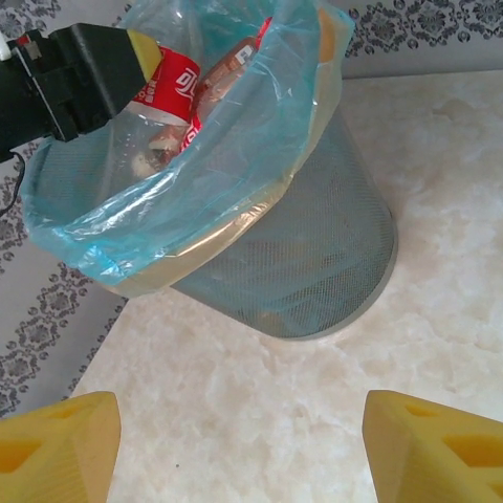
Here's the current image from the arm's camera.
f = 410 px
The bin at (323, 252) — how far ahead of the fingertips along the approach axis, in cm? 25.2
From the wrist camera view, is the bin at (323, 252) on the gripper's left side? No.
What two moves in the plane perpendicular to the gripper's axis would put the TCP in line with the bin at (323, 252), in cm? 7.3 to the right; 7.9 down
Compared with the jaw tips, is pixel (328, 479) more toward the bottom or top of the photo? Bottom.
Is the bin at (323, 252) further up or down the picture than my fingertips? Up.
